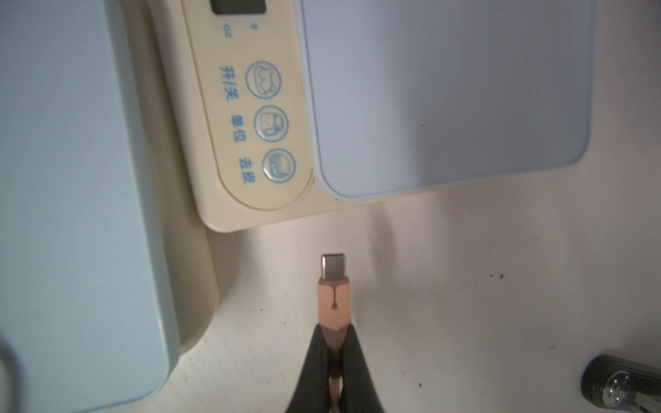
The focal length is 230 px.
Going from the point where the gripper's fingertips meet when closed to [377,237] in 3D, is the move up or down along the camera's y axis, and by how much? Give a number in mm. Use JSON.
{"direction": "up", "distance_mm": 35}

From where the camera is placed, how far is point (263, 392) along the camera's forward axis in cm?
12.2

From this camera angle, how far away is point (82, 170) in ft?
0.219

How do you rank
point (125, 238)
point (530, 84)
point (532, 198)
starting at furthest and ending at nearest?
point (532, 198), point (530, 84), point (125, 238)

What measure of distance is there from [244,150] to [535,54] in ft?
0.401

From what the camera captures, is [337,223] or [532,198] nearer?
[337,223]

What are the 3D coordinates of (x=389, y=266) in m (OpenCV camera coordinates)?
(0.032, 0.032, 0.129)

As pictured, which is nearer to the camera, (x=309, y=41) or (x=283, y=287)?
(x=309, y=41)

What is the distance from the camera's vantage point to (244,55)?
8.2 cm

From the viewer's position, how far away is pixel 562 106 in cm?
10.2

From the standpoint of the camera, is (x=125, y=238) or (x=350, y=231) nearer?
(x=125, y=238)

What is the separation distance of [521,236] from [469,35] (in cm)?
11.9

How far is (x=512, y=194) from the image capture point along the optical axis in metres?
0.141

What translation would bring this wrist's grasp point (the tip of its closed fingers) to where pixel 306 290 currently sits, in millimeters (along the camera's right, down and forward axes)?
(-14, -10, 24)

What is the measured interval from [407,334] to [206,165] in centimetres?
13.5

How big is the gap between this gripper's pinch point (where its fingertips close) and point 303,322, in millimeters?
31

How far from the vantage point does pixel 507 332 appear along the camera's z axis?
15.5 centimetres

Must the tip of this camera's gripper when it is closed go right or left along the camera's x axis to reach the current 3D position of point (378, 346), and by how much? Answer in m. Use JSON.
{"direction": "right", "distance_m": 0.026}

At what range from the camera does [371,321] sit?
13.1 centimetres

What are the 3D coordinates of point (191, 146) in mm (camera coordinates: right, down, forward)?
(-50, -20, 82)

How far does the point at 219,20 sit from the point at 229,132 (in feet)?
0.113

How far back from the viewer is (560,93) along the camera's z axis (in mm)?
101

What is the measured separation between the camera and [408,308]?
5.33 inches

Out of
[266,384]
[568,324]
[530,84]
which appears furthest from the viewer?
[568,324]

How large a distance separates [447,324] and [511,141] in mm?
104

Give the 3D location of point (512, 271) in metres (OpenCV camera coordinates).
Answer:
(0.116, 0.040, 0.149)

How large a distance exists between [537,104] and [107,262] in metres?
0.169
